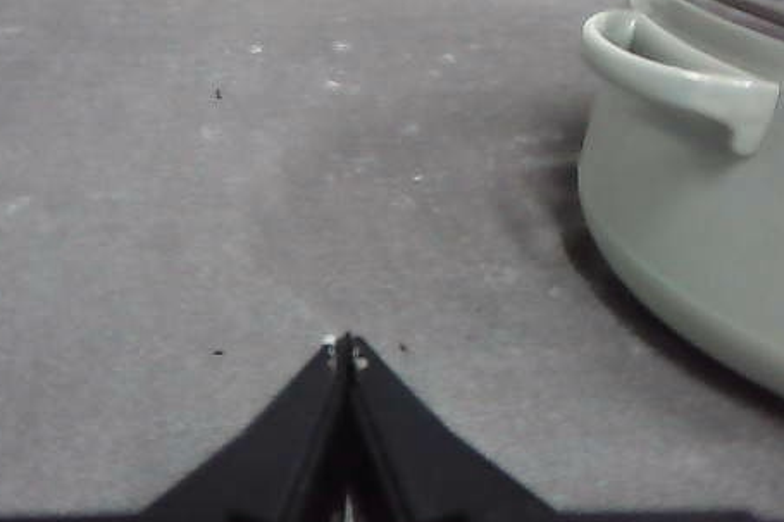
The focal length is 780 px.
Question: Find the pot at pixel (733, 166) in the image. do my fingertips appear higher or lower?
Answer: Lower.

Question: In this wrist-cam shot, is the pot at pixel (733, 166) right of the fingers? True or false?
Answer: True.

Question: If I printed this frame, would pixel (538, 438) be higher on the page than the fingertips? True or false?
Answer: False.

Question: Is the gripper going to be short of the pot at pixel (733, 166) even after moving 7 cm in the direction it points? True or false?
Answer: True.

